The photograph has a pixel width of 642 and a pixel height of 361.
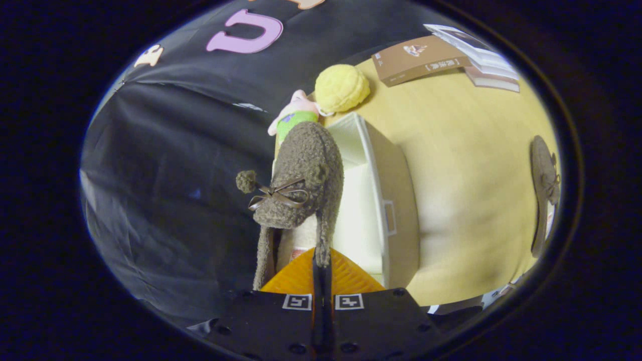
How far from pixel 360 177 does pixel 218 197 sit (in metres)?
0.639

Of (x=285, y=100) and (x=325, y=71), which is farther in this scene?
(x=285, y=100)

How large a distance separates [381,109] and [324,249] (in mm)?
395

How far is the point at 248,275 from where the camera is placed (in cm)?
60.4

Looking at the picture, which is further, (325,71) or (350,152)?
(325,71)

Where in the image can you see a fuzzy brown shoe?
(300,171)

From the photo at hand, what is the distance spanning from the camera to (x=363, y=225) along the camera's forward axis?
0.322m

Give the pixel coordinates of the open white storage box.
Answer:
[373, 201]

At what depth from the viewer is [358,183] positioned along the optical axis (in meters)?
0.350

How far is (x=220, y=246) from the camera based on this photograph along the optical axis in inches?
22.16

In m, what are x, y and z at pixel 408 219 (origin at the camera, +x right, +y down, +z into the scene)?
(0.114, 0.053, 0.205)

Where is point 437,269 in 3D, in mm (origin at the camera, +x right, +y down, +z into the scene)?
(197, 169, 205)

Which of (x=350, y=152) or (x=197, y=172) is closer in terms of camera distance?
(x=350, y=152)

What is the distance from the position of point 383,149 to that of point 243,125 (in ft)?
2.915

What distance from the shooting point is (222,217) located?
0.625 m

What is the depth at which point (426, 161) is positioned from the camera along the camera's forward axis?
0.265 meters

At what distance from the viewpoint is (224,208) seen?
2.124 ft

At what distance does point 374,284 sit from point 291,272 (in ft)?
0.186

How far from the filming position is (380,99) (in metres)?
0.365
